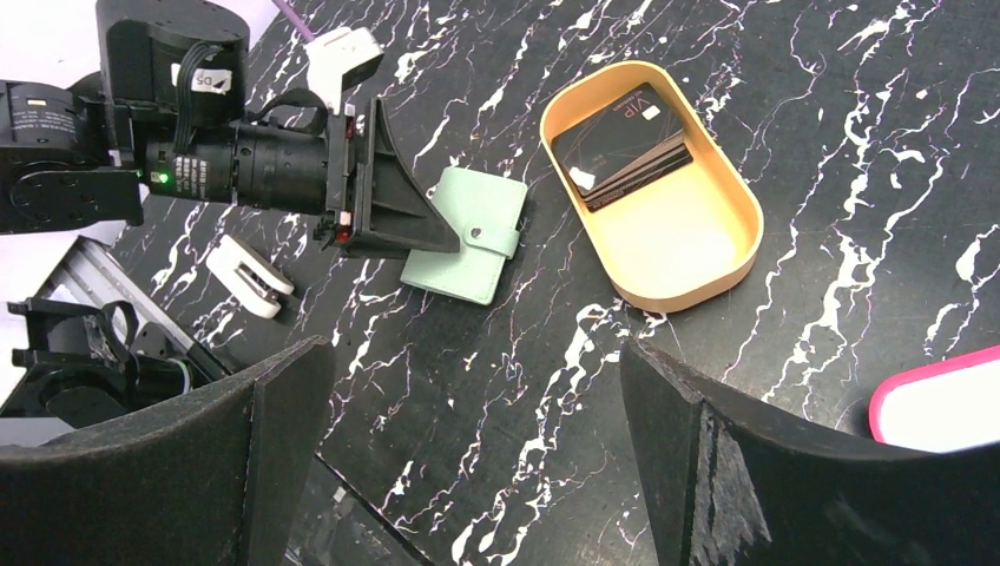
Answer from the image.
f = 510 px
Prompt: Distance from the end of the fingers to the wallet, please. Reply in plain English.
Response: Right now, the wallet is 28.4 centimeters from the gripper tips.

